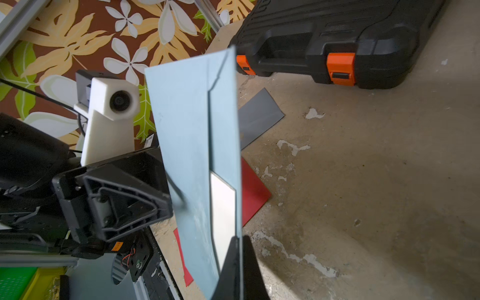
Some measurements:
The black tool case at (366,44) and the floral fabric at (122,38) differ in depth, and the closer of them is the black tool case.
